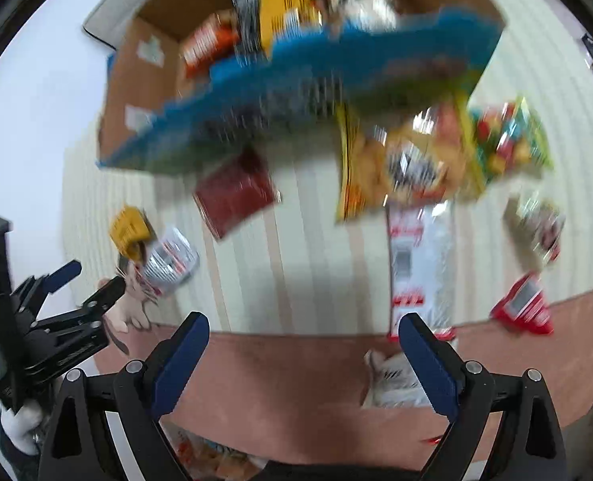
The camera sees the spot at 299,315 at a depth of 9.9in.
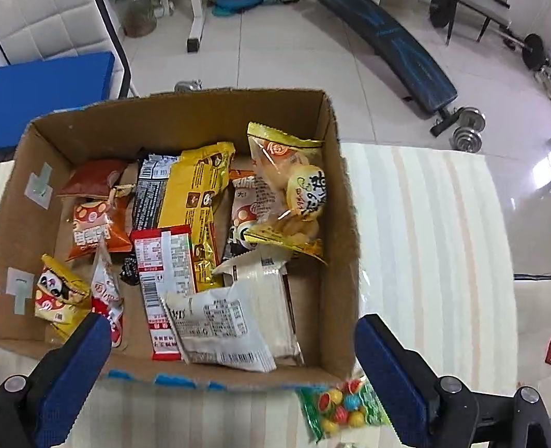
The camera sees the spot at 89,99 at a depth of 26.2in.
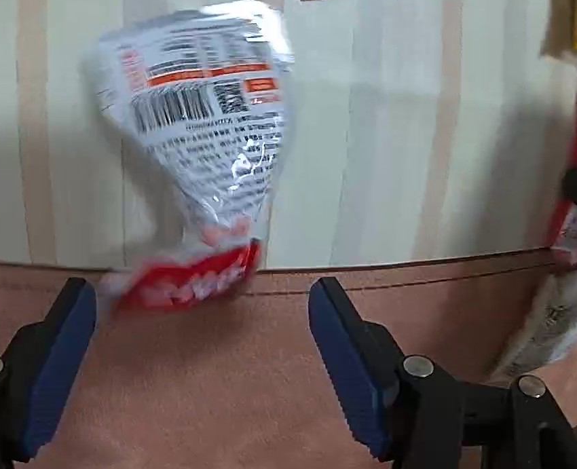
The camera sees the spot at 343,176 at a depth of 6.1in.
